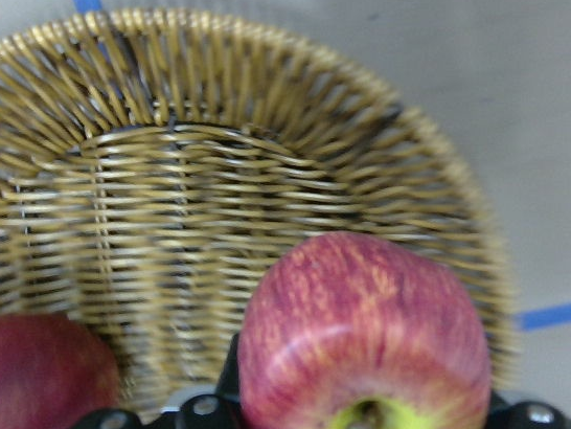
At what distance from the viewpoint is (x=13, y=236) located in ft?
0.775

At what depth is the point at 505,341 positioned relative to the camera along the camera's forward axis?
21.2 centimetres

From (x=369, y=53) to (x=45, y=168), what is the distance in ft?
0.540

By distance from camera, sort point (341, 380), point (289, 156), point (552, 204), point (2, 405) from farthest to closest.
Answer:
1. point (552, 204)
2. point (289, 156)
3. point (2, 405)
4. point (341, 380)

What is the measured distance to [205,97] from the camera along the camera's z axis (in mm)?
213

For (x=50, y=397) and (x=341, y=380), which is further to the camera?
(x=50, y=397)

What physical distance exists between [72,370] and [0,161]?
10.1cm

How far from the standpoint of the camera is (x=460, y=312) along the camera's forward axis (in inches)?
4.85

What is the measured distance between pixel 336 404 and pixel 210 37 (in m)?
0.140

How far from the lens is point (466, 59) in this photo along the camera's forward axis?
9.02 inches

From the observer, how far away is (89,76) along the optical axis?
206mm

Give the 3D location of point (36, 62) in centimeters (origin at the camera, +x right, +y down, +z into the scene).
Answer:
(-10.2, -6.2, 19.7)

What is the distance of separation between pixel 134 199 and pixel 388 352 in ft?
0.506

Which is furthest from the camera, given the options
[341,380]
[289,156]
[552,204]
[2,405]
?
[552,204]

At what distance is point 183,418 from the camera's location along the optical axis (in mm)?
112

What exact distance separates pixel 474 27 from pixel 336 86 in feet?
0.271

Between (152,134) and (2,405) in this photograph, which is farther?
(152,134)

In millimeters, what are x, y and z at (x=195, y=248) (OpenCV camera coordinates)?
(-44, 17, 238)

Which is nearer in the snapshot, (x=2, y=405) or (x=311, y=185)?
(x=2, y=405)

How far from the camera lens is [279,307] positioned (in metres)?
0.126

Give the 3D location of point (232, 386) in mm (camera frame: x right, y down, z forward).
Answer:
(-13, 43, 123)

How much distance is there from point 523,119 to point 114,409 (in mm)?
222

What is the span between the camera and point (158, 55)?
0.197 m
